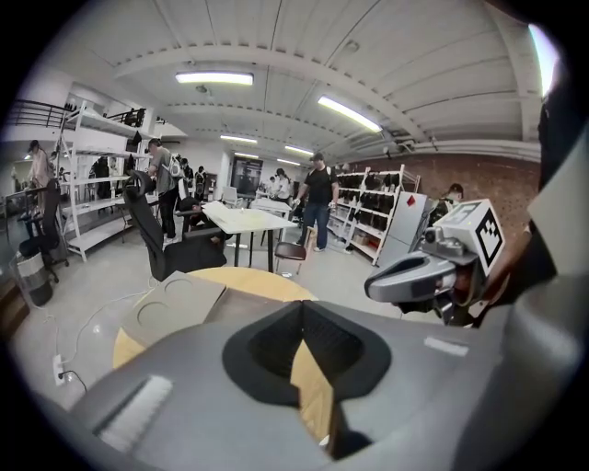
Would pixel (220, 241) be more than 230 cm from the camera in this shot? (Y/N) N.
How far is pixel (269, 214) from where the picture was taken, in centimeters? Approximately 147.7 cm.
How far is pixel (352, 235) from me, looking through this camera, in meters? Approximately 3.401 m.
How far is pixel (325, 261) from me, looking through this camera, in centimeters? Approximately 244.2 cm.
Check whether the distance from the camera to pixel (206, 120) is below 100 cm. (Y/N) N.
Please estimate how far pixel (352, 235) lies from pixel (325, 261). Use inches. Approximately 55.3 in.
